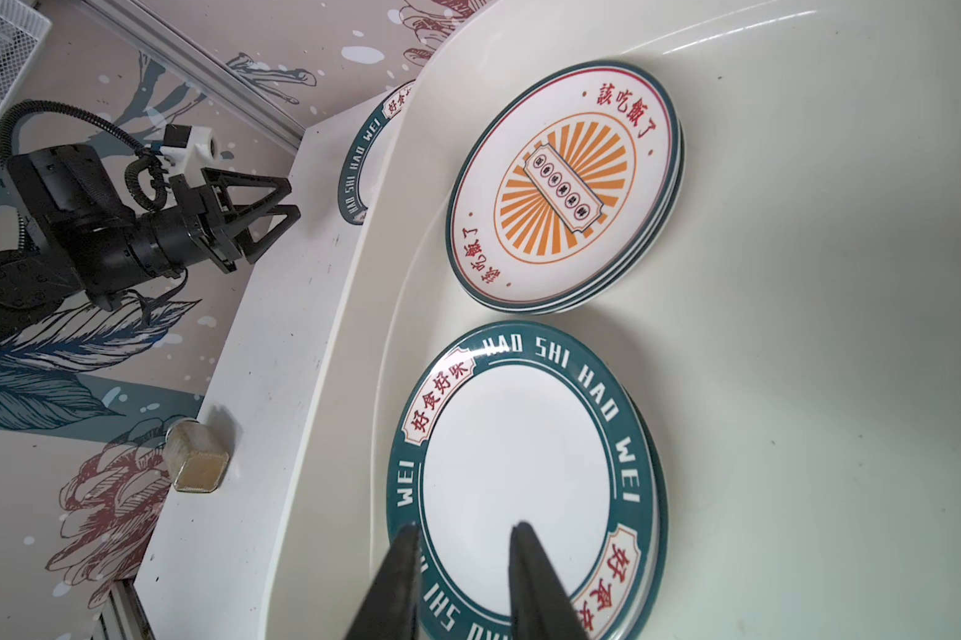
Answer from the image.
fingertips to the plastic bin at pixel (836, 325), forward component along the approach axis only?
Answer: Estimated 10.7 centimetres.
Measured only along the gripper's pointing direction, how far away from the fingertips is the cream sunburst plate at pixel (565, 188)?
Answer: Close to 24.0 centimetres.
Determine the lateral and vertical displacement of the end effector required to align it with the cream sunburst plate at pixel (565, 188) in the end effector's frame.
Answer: It's 7.2 centimetres to the right and 2.6 centimetres up in the gripper's frame.
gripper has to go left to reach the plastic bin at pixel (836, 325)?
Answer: No
